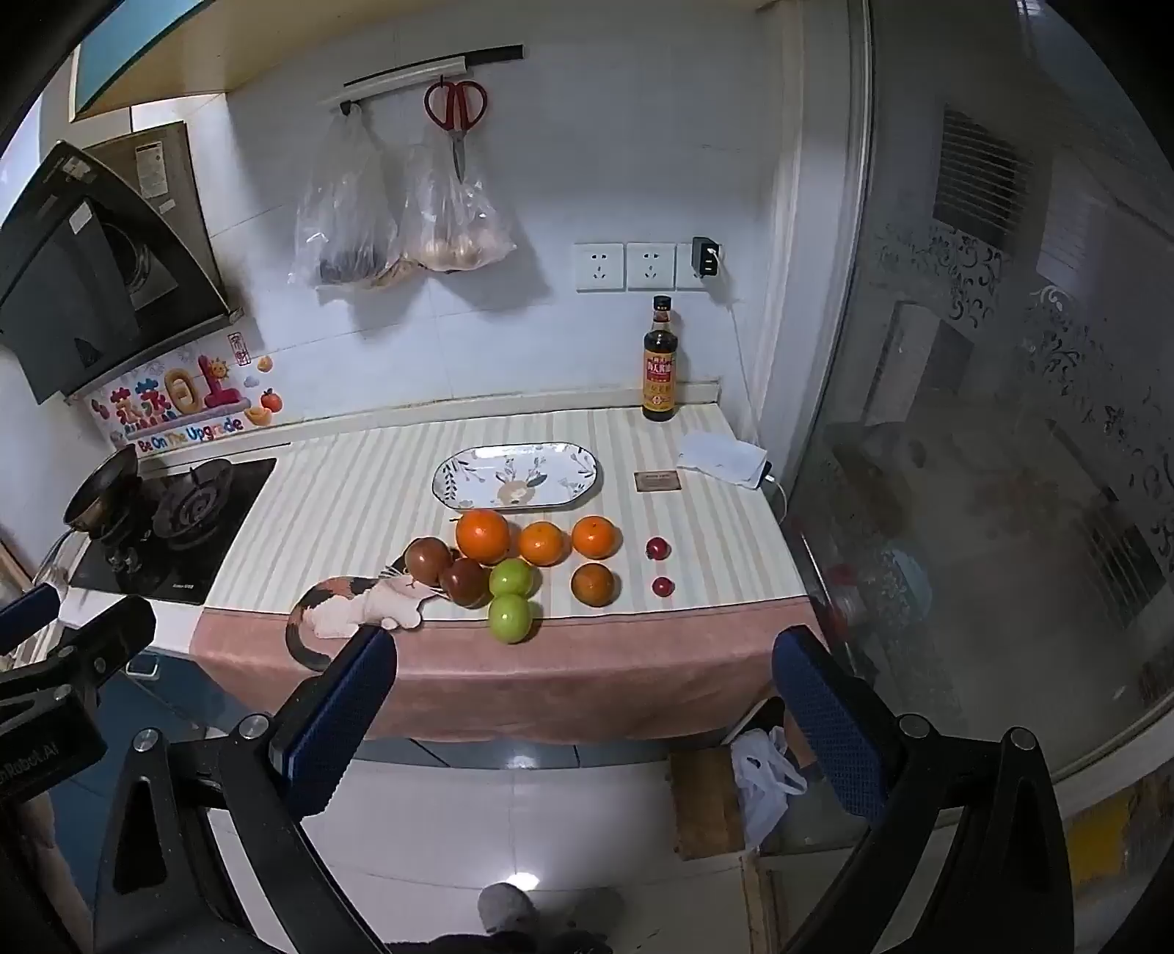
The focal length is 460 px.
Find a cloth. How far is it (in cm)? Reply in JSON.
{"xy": [727, 459], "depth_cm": 76.1}
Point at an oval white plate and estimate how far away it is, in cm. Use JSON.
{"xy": [507, 475], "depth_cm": 77.7}
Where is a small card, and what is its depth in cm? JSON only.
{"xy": [650, 481], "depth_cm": 76.0}
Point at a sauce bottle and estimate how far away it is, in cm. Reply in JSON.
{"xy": [658, 343], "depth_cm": 77.1}
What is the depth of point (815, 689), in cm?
8.6
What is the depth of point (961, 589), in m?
0.41
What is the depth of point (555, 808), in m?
1.02
